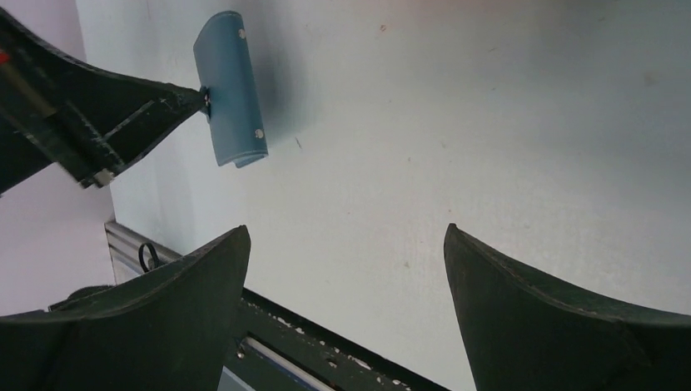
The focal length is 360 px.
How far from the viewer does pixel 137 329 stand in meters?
0.071

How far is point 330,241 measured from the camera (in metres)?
0.304

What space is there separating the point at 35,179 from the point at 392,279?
652 millimetres

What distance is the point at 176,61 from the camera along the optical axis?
0.407m

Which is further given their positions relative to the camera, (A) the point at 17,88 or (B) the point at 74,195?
(B) the point at 74,195

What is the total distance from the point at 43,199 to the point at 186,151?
0.377 meters

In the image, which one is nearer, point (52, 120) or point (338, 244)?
point (52, 120)

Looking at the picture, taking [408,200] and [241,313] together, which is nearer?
[408,200]

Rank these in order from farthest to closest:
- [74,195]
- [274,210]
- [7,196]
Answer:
[74,195] → [7,196] → [274,210]

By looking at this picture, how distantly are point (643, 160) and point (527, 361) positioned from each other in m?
0.136

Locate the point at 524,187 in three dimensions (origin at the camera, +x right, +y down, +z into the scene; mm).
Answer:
(99, -4, 196)

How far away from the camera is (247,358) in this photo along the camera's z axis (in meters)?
0.425

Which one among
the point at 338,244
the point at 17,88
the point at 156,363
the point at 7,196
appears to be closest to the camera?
the point at 156,363

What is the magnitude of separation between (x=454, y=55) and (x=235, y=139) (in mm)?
159

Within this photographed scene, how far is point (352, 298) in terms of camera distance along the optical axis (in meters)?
0.300

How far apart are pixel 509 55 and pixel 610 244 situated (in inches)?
4.30

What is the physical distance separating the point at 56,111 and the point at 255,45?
16.7 cm

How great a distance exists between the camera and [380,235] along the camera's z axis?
268mm

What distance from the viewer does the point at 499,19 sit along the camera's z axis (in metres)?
0.188

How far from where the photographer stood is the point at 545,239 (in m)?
0.194

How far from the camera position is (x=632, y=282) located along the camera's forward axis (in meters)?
0.172

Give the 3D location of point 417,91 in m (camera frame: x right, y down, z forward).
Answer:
(0.045, -0.065, 0.226)

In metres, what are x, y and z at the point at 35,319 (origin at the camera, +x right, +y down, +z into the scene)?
(-0.046, 0.019, 0.053)
